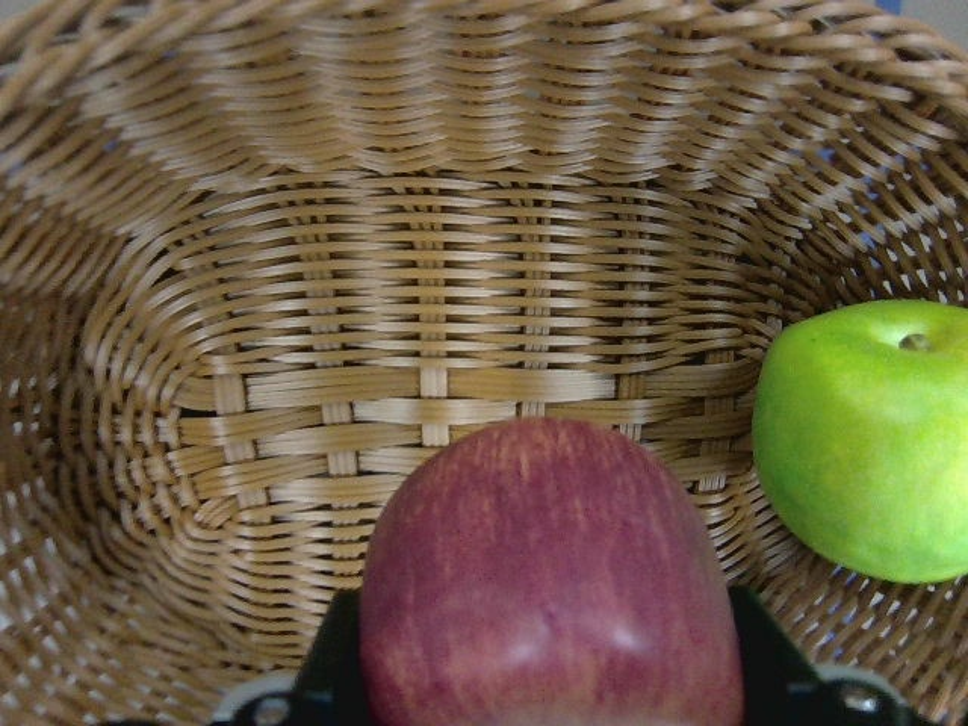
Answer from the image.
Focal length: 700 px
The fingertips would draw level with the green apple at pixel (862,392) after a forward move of 2.9 centimetres.
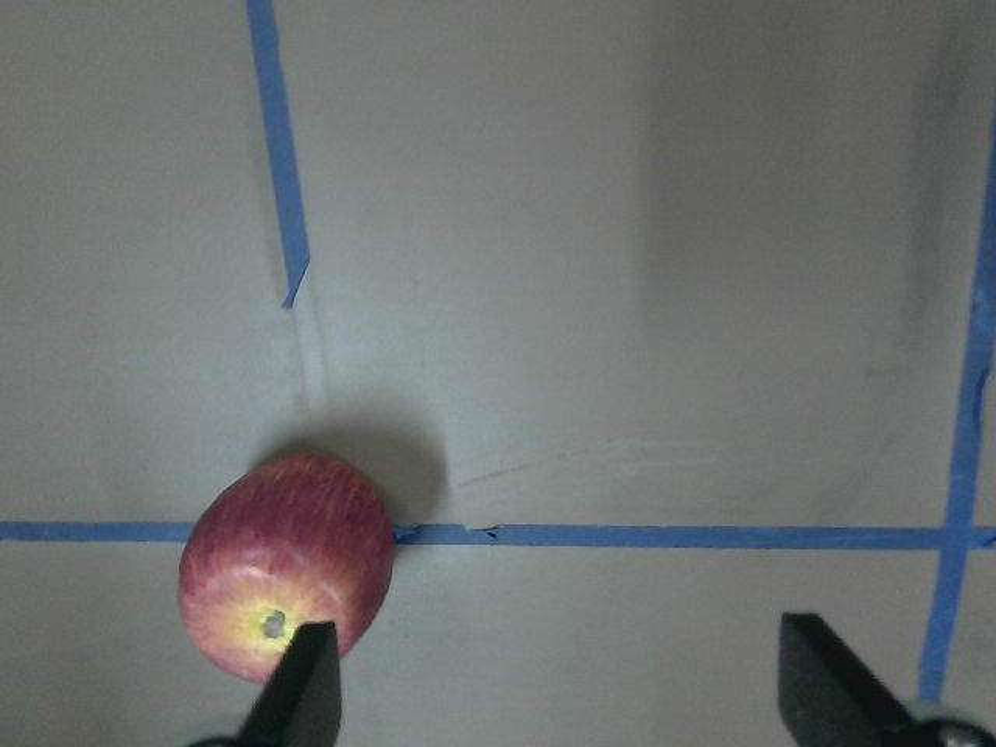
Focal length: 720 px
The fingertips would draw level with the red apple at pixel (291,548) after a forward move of 7.8 centimetres.
